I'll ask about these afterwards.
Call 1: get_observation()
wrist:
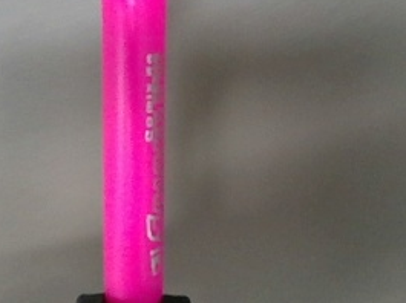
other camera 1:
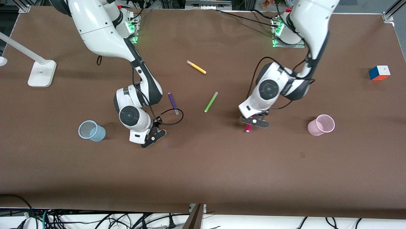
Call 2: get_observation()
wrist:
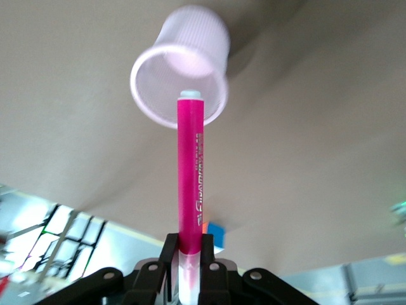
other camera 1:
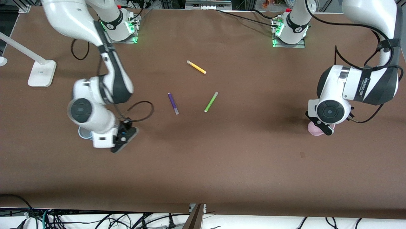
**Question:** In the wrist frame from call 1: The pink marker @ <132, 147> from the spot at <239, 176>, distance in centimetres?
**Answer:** About 7.4 cm.

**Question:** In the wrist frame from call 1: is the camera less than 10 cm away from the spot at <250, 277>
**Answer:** No.

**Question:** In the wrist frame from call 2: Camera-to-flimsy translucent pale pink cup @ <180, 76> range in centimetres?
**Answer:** About 28.3 cm.

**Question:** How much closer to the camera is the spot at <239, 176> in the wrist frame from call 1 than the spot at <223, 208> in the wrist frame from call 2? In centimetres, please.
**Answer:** 37.2 cm.

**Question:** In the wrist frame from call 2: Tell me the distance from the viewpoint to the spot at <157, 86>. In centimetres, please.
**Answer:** About 24.9 cm.

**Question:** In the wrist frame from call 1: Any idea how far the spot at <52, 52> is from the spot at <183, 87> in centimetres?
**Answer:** About 4.5 cm.

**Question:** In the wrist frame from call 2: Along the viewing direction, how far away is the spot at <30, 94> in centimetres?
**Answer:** About 36.0 cm.

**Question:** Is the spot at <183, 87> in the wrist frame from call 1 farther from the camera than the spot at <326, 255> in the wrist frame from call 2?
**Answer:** No.

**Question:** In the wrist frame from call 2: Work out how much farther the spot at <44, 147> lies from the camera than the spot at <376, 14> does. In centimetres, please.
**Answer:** About 22.0 cm.

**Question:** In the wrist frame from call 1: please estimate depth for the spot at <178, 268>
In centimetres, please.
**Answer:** About 22.3 cm.

